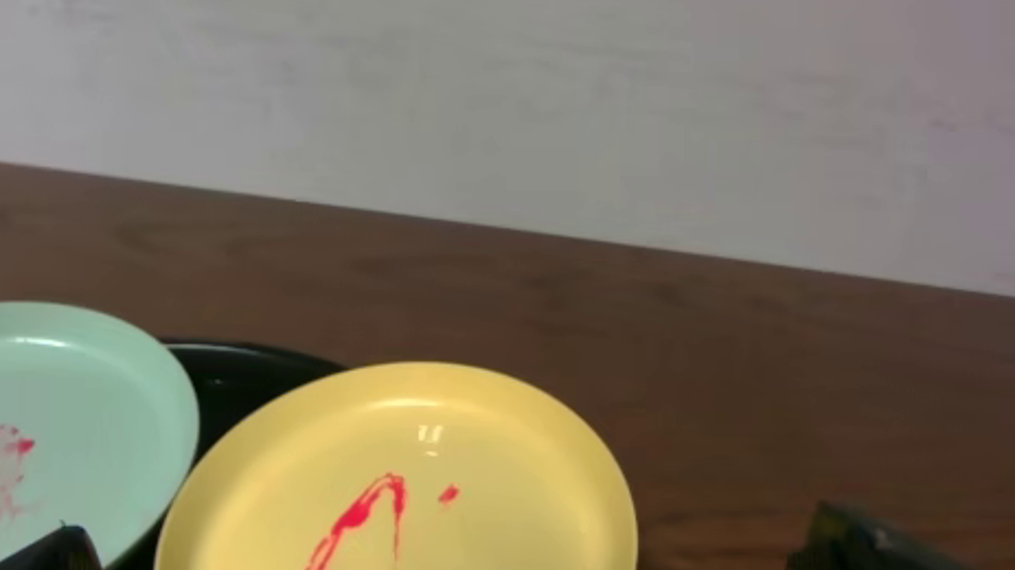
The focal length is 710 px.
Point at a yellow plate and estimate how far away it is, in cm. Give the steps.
Location: (395, 568)
Edge pixels: (163, 537), (634, 537)
Apparent size = 634 - 163 = 471 px
True size ≈ 18.2 cm
Depth = focal length × true size / apparent size = 710 × 18.2 / 471 = 27.4 cm
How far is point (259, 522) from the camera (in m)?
0.303
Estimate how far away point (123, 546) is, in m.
0.275
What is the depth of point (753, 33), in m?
0.522
